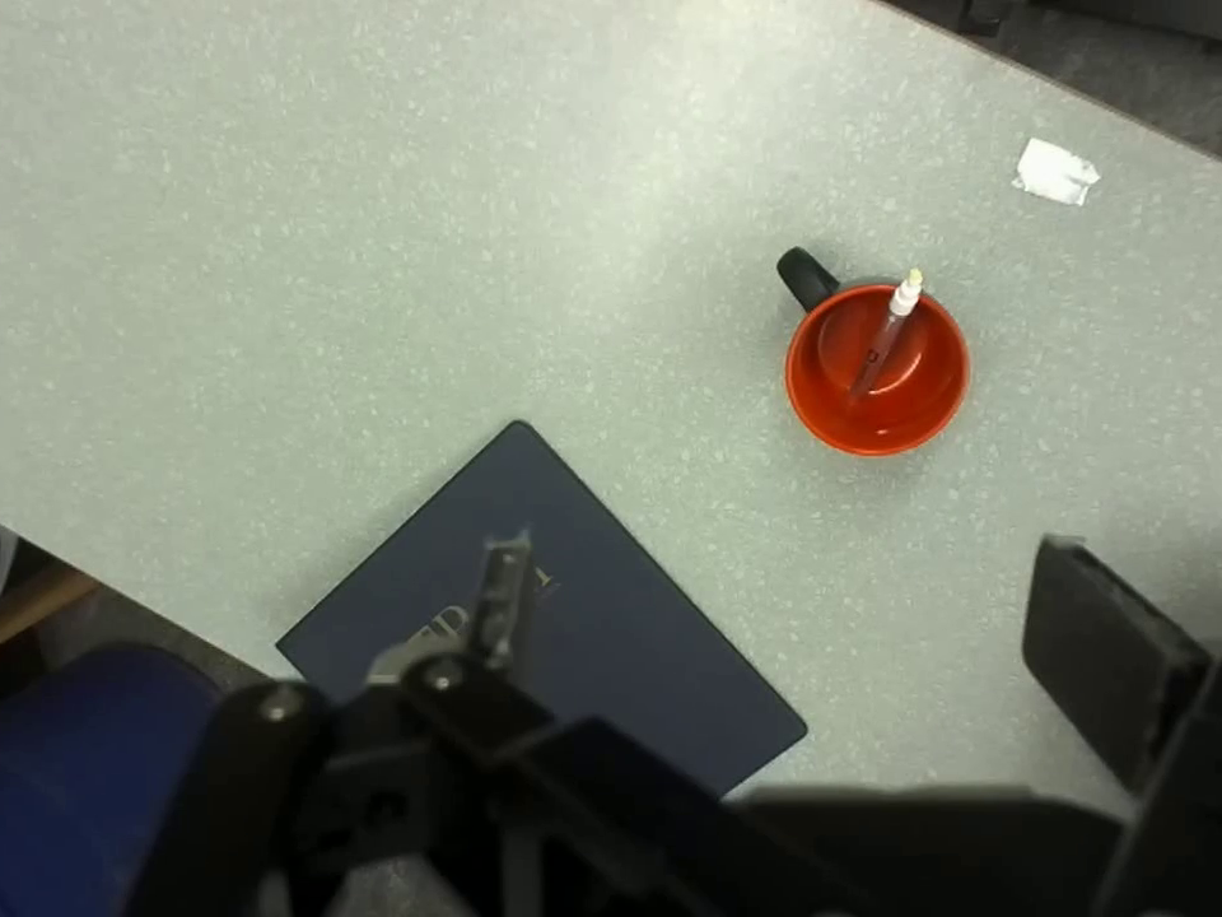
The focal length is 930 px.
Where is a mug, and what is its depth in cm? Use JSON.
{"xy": [885, 422], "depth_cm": 52.1}
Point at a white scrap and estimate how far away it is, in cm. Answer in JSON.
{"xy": [1055, 173], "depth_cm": 49.8}
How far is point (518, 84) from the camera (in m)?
0.562
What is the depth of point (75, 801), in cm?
127.7
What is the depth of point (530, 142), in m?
0.571
